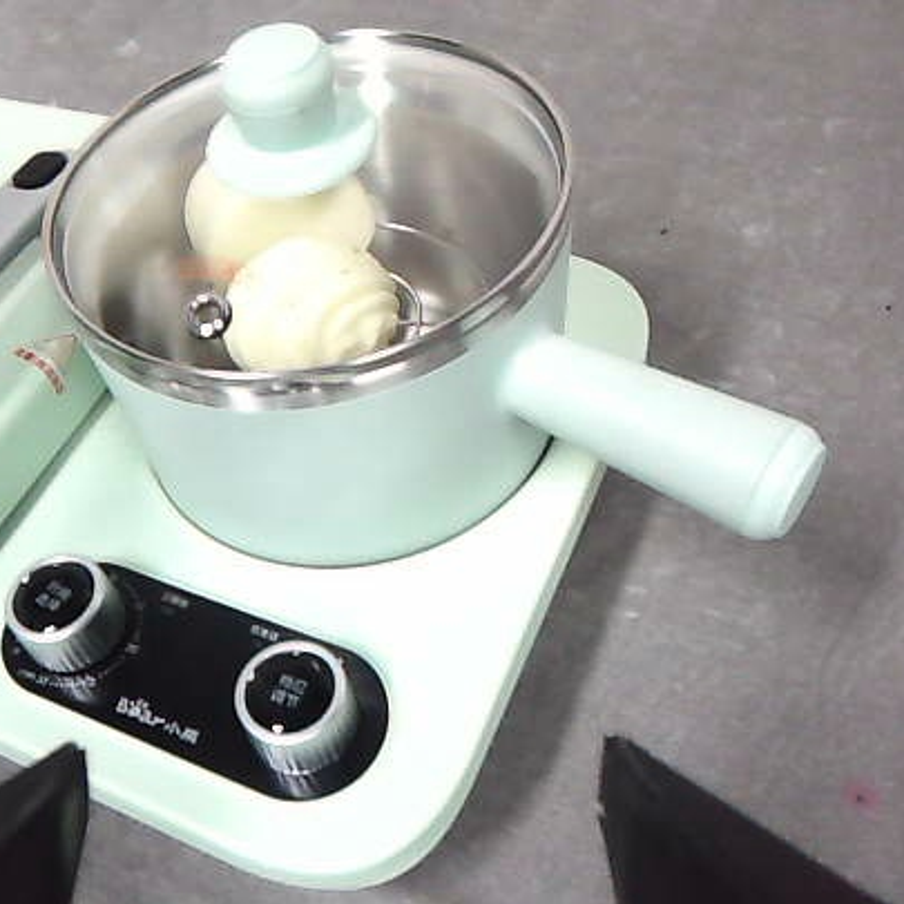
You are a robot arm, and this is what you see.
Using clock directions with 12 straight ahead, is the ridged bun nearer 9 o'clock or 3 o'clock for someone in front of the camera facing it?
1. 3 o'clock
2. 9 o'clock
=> 1
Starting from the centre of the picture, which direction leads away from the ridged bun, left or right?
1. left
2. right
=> 2
